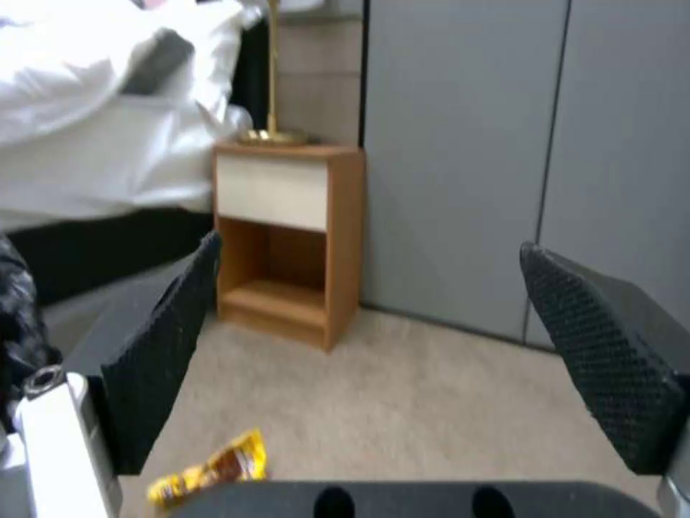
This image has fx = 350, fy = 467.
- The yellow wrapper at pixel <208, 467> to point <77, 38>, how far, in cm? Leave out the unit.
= 68.8
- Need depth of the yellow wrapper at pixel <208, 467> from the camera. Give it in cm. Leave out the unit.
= 58.8
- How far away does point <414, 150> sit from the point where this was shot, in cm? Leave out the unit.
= 109.4
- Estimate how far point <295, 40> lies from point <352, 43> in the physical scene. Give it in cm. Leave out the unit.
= 20.3
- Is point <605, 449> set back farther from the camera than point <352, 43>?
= no
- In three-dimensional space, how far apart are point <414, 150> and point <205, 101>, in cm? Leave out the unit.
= 63.3
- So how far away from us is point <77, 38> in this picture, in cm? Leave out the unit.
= 70.0
